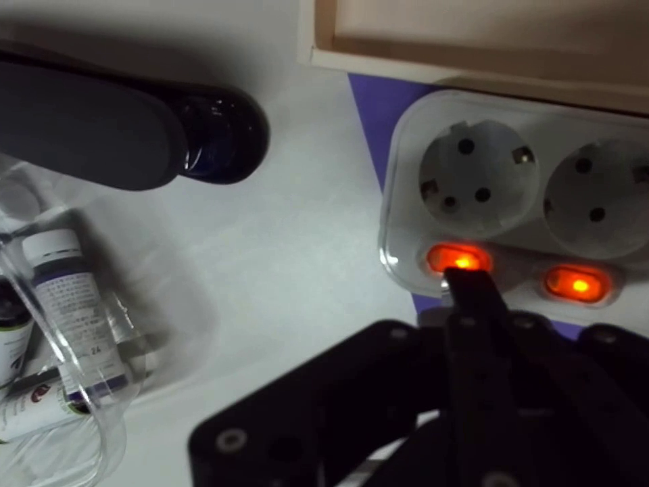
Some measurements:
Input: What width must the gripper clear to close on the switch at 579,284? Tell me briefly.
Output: Edge to edge, the switch at 579,284 spans 1.3 centimetres.
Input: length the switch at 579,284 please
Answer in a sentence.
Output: Measured along its longest side, the switch at 579,284 is about 2.3 centimetres.
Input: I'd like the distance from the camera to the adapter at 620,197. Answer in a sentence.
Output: From the viewpoint of this photo, the adapter at 620,197 is 17.9 centimetres away.
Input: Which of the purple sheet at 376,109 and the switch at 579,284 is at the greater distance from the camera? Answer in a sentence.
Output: Of the purple sheet at 376,109 and the switch at 579,284, the one sitting further away is the purple sheet.
